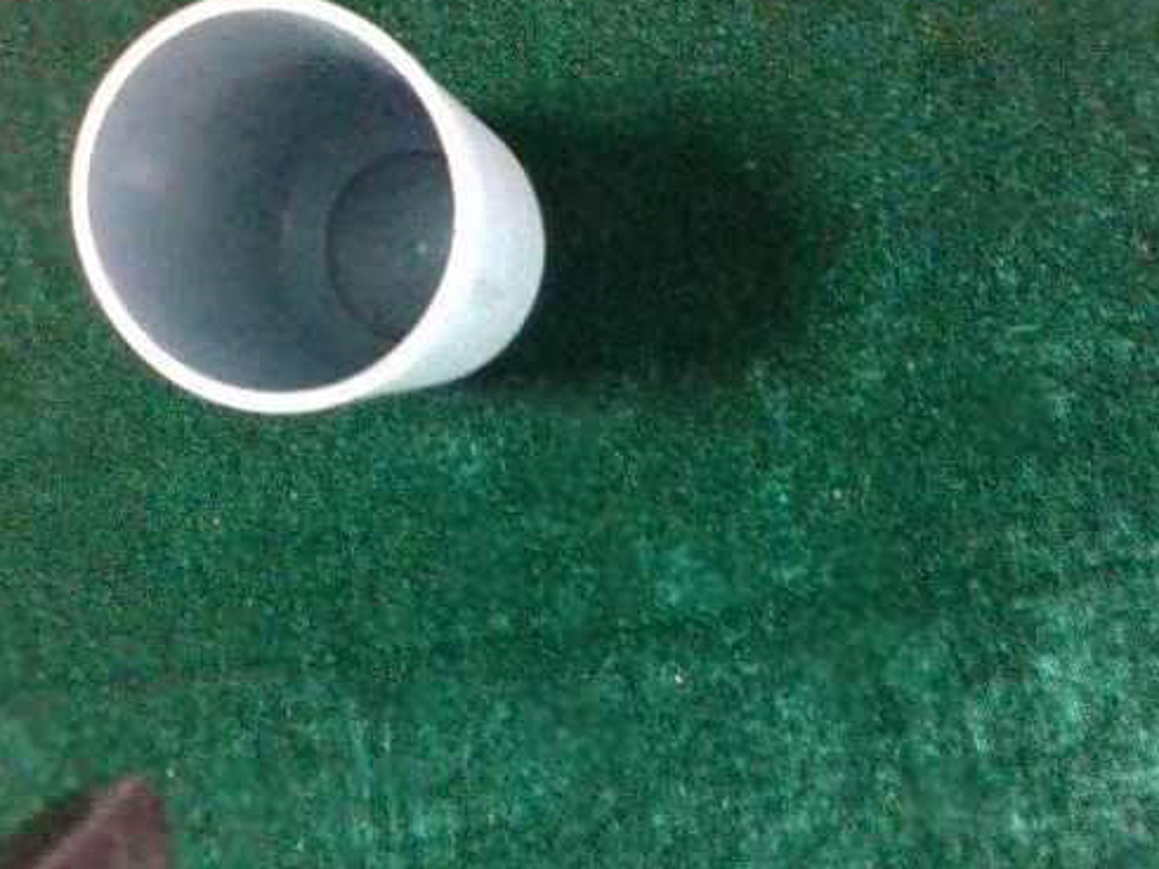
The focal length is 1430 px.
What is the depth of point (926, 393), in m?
0.361
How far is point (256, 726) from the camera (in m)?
0.380
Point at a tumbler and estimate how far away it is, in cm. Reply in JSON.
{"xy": [300, 197], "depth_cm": 35.0}
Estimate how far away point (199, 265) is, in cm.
30.1
